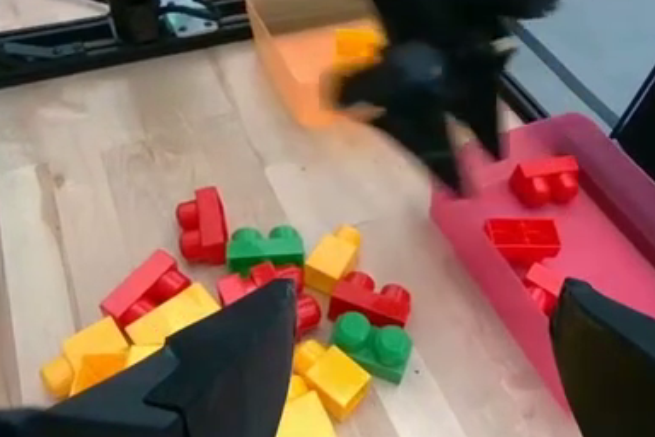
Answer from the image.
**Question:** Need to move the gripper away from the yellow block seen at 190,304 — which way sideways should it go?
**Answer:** right

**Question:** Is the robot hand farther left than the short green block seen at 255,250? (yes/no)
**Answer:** No.

